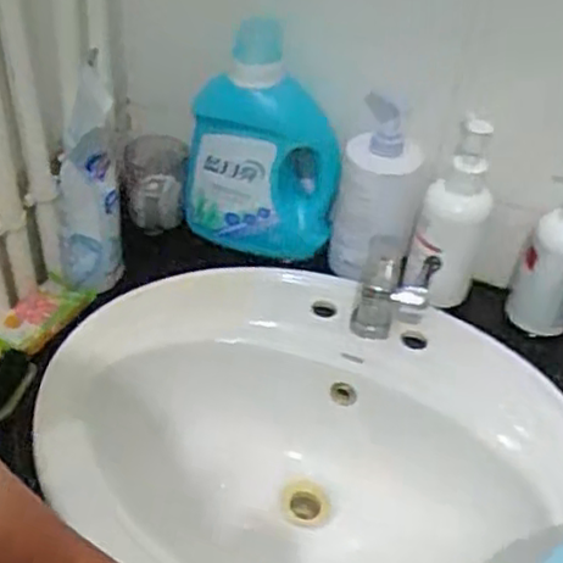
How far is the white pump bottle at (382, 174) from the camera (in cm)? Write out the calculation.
Edges: (388, 97), (354, 280)
True span ≈ 20.6 cm
Span in pixels = √((388 - 354)² + (280 - 97)²) = 186 px
Focal length ≈ 810 px
Depth = focal length · true span / span in pixels = 810 · 20.6 / 186 = 89.7 cm
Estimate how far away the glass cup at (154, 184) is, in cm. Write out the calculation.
Edges: (155, 133), (148, 233)
True span ≈ 12.6 cm
Span in pixels = √((155 - 148)² + (233 - 133)²) = 100 px
Depth = focal length · true span / span in pixels = 810 · 12.6 / 100 = 102.1 cm
